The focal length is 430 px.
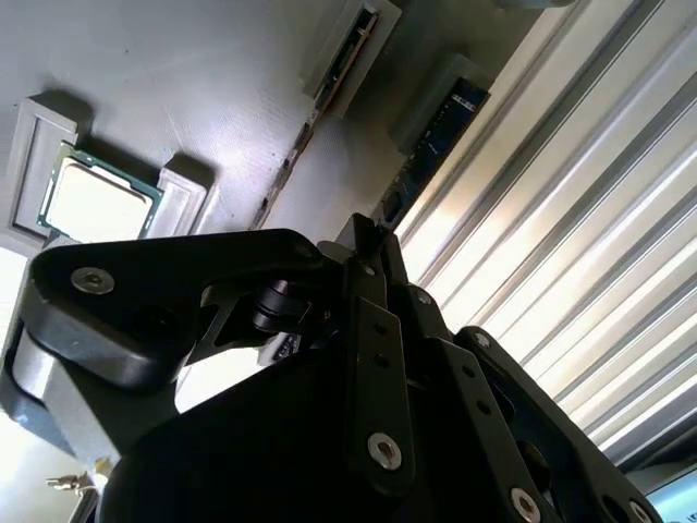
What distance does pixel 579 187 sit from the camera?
0.184m

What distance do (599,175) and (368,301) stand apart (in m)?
0.140

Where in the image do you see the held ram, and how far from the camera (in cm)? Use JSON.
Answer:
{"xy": [440, 113], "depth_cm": 14.0}

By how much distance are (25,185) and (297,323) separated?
12.2cm

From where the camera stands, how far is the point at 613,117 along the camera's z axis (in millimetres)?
170

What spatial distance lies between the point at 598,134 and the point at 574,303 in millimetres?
86

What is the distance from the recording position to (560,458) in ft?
0.288

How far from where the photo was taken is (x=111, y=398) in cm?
6.7

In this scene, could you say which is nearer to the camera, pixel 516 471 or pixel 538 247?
pixel 516 471

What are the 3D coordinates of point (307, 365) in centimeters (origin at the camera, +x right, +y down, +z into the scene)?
(-0.8, 2.1, 8.4)

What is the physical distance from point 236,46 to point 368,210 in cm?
7.7

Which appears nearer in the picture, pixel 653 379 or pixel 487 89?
pixel 487 89

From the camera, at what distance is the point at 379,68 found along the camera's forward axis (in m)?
0.150

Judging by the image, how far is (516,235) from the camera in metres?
0.195

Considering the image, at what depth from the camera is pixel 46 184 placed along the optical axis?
15.7 cm

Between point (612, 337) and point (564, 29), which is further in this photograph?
point (612, 337)

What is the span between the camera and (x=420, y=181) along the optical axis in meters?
0.139

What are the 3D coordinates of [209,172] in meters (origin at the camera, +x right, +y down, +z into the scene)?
(-0.053, -0.034, 0.167)
